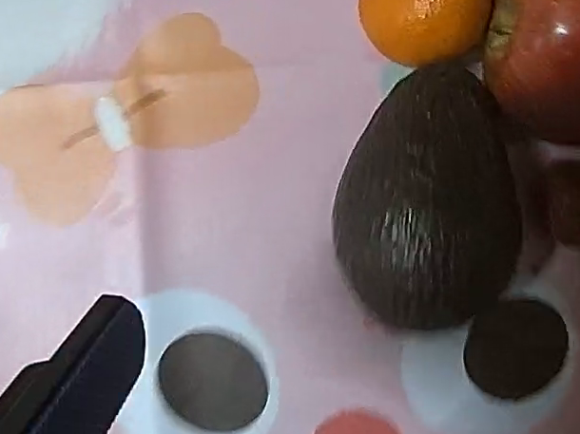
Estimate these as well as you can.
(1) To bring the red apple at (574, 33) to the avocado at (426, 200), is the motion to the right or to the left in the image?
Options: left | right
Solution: left
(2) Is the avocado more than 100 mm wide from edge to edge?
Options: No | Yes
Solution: No
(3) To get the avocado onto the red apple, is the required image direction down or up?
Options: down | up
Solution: up
